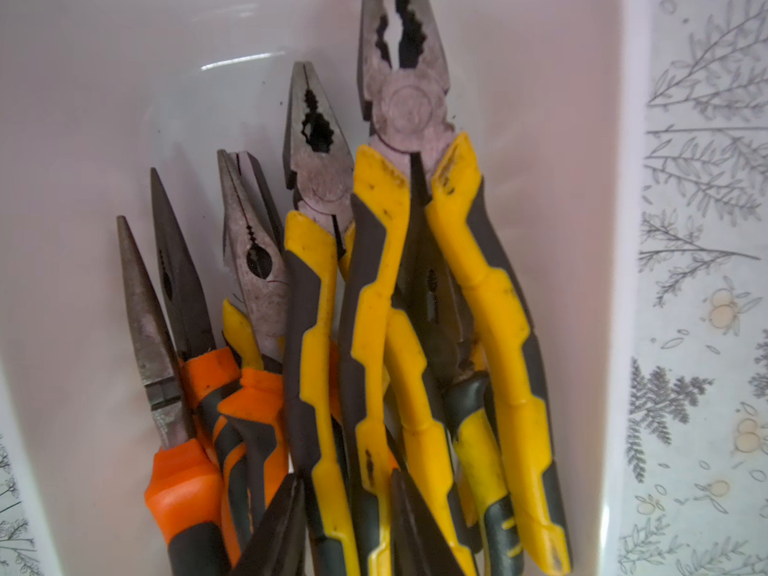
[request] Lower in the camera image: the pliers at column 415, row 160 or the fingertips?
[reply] The fingertips
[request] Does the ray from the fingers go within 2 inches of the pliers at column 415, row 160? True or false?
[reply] False
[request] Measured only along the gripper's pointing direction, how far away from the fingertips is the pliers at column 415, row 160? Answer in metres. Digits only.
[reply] 0.03
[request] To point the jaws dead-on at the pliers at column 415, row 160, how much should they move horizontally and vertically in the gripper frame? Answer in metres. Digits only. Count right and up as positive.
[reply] (0.02, 0.08)
